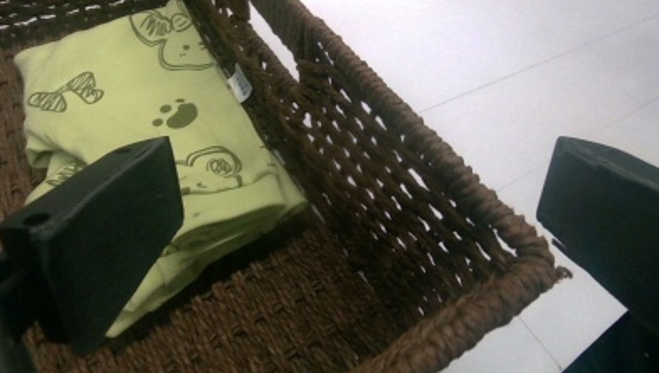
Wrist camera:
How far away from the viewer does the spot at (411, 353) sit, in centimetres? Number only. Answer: 9.0
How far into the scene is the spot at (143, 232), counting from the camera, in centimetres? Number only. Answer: 7.5
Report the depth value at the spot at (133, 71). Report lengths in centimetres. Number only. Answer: 26.6
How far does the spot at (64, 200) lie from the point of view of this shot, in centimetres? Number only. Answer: 6.1
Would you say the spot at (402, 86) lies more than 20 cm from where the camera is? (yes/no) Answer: Yes
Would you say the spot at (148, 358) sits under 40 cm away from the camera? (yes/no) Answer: Yes
